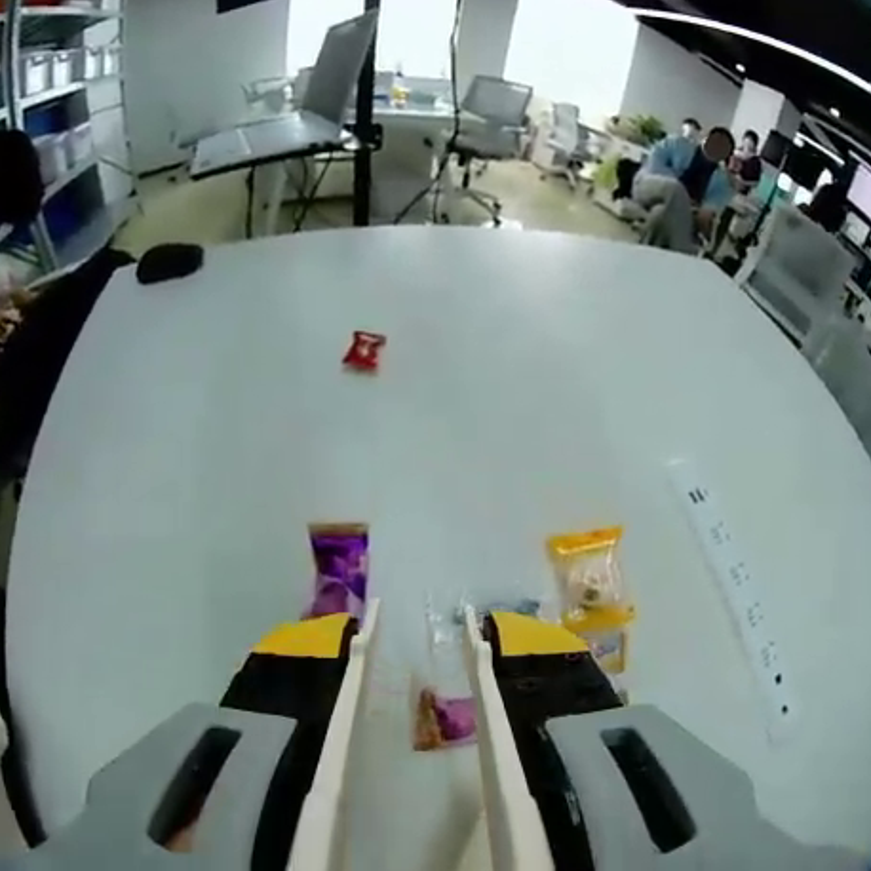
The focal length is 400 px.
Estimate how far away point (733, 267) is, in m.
2.355
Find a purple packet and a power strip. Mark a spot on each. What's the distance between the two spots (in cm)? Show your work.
Purple packet: at (339, 542), depth ≈ 23.0 cm
Power strip: at (736, 580), depth ≈ 24.6 cm
Gap in the image plane ≈ 32.5 cm
Depth gap = 24.6 - 23.0 = 1.6 cm
Total distance = √(gap in the image plane² + depth gap²) = √(32.5² + 1.6²) = 32.5 cm
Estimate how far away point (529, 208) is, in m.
2.713
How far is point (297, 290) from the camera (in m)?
0.412
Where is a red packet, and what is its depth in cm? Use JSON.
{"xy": [364, 352], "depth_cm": 34.2}
